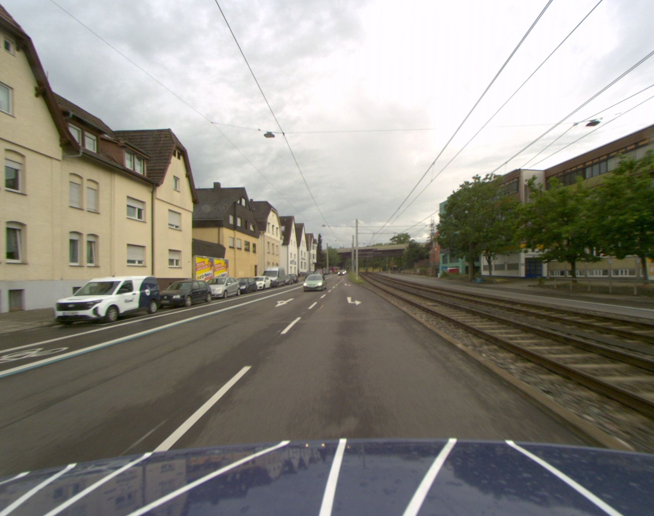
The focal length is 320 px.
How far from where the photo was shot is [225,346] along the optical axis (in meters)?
7.91

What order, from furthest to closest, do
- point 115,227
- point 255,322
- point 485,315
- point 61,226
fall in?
point 115,227
point 61,226
point 485,315
point 255,322

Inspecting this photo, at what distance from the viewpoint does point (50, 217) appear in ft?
55.5

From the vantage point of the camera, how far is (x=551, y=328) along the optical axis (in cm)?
967

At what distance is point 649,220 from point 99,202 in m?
32.3

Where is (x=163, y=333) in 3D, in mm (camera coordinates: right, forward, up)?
(-5040, 10239, -2381)

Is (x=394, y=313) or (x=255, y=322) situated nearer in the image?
(x=255, y=322)

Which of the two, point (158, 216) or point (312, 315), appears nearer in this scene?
point (312, 315)

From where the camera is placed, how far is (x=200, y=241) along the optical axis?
32.0 meters

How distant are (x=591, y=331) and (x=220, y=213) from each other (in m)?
36.1

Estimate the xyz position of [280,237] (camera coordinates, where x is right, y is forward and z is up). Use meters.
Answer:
(-8.37, 61.71, 3.74)

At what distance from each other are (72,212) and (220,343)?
15.5 metres

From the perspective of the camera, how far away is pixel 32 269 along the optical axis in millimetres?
15909

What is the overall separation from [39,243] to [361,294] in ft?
65.6

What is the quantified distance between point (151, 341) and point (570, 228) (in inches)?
1135

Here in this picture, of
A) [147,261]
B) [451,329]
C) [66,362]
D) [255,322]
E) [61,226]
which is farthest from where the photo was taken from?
[147,261]

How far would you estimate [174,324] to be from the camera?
12.0m

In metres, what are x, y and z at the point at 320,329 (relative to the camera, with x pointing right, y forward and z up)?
(-0.16, 9.75, -2.19)

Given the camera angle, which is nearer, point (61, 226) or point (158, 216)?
point (61, 226)

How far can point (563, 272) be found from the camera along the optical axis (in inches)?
1712

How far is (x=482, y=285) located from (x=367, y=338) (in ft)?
121

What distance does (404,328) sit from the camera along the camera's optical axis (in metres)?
10.1

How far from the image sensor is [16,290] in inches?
594
